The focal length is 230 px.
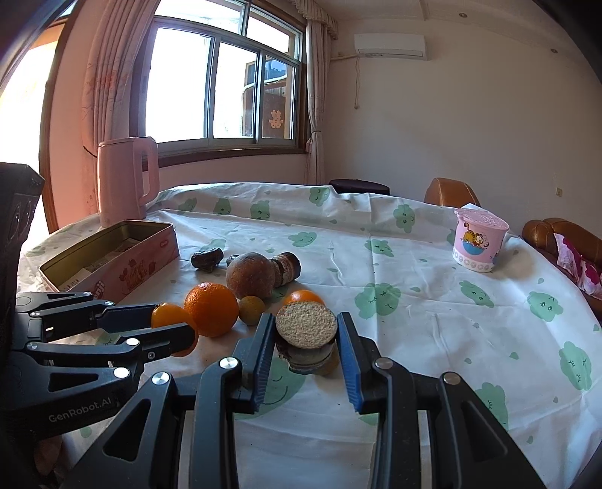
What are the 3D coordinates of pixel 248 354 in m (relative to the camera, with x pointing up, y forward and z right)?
(-0.038, 0.085, -0.022)

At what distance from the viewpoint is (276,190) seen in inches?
18.83

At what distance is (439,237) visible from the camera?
39.1cm

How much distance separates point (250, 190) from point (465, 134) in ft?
7.792

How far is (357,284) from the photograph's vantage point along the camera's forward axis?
0.847ft

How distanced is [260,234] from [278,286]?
0.551ft

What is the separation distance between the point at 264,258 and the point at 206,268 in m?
0.096

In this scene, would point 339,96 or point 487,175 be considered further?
point 339,96

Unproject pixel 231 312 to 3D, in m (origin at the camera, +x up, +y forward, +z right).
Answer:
(-0.042, 0.172, -0.057)

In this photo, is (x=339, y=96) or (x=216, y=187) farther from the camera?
(x=339, y=96)

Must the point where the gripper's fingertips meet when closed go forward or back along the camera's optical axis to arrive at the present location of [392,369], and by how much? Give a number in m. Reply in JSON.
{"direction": "back", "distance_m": 0.057}

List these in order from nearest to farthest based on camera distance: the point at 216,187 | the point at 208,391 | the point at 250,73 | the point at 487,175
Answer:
the point at 208,391
the point at 216,187
the point at 250,73
the point at 487,175

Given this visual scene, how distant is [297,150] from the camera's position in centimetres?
218.6

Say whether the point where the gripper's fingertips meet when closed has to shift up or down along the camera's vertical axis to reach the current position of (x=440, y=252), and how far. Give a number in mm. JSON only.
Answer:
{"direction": "up", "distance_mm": 49}

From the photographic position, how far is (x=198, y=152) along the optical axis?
4.207 ft

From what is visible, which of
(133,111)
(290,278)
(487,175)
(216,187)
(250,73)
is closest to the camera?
(290,278)

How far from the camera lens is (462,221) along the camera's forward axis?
30.4 centimetres

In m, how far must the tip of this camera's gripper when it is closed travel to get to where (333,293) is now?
0.119

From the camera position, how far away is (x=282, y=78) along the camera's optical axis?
182.4 cm

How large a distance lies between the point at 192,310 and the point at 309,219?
316 millimetres

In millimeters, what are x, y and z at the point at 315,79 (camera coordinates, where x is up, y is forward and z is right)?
(1827, 1825, 117)

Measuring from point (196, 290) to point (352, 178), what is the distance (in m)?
2.563

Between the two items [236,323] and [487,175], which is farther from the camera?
[487,175]

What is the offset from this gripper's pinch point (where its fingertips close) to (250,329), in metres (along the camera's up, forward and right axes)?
(-0.025, 0.063, -0.048)

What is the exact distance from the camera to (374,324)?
19.8 centimetres

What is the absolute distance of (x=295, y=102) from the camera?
2.002 metres

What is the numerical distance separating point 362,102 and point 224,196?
2387mm
